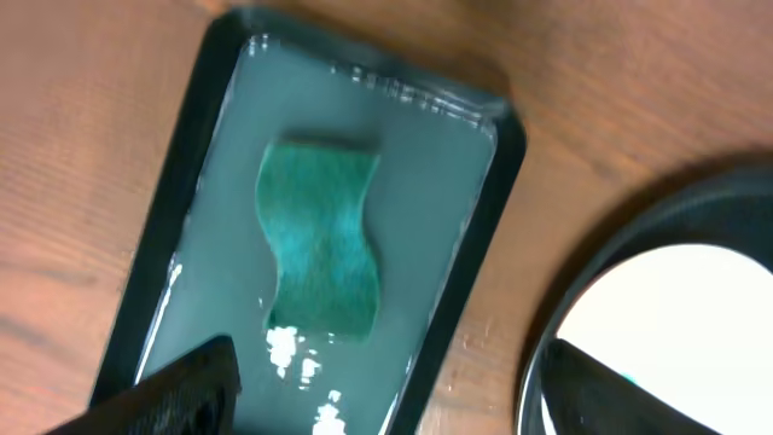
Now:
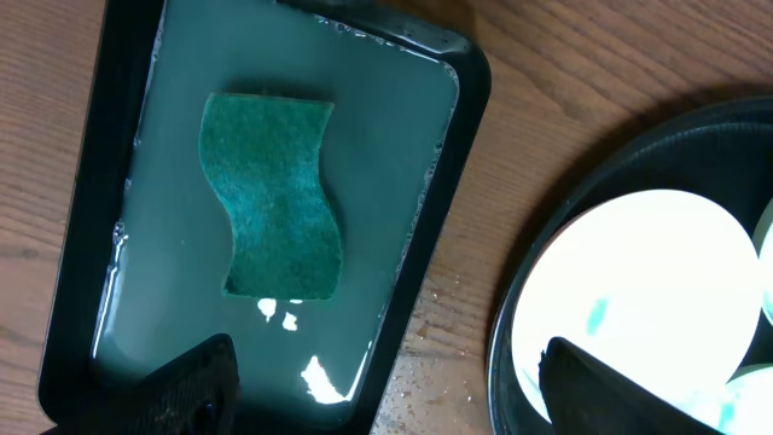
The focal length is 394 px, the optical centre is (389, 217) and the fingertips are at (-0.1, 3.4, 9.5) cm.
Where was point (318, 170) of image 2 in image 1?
[361, 217]
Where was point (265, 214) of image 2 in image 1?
[310, 255]
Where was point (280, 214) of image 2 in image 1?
[324, 256]
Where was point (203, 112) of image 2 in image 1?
[262, 159]
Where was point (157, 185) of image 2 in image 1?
[213, 224]
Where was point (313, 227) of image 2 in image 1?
[353, 270]
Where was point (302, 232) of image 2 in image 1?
[343, 274]
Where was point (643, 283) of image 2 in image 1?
[677, 338]
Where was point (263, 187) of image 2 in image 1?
[311, 230]
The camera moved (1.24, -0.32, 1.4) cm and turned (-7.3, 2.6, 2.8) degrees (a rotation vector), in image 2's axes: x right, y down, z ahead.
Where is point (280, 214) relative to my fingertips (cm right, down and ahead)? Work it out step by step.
Same point in image 1: (324, 256)
Lens distortion: small
With the camera's turn undone = (324, 256) rotated by (7.3, -2.6, -2.8) degrees = (307, 209)
Disparity in x = 307 - 280 = 27 px
Pixels from centre = 307 - 389 = -82 px
Depth = (focal length · move right - pixels from centre · move ahead) / disparity = (394 · 1.24 - (-82) · 1.4) / 27 = (488.56 - (-114.8)) / 27 = 603.36 / 27 = 22.3 cm
Right of the camera = (x - centre x) · depth / focal length = (280 - 389) · 22.3 / 394 = -6.2 cm
Down from the camera = (y - centre y) · depth / focal length = (214 - 217) · 22.3 / 394 = -0.2 cm
From the fingertips = (right, down, depth) - fingertips = (-6.2, -0.2, 22.3) - (-0.1, 3.4, 9.5) = (-6.1, -3.6, 12.8) cm
Between the fingers? no
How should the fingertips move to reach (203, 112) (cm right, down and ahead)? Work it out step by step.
Same point in image 1: (262, 159)
Lens distortion: small
With the camera's turn undone = (262, 159) rotated by (7.3, -2.6, -2.8) degrees = (234, 112)
Disparity in x = 234 - 203 = 31 px
Pixels from centre = 234 - 389 = -155 px
Depth = (focal length · move right - pixels from centre · move ahead) / disparity = (394 · 1.24 - (-155) · 1.4) / 31 = (488.56 - (-217)) / 31 = 705.56 / 31 = 22.8 cm
Right of the camera = (x - centre x) · depth / focal length = (203 - 389) · 22.8 / 394 = -10.8 cm
Down from the camera = (y - centre y) · depth / focal length = (112 - 217) · 22.8 / 394 = -6.1 cm
From the fingertips = (right, down, depth) - fingertips = (-10.8, -6.1, 22.8) - (-0.1, 3.4, 9.5) = (-10.7, -9.5, 13.3) cm
Between the fingers? no
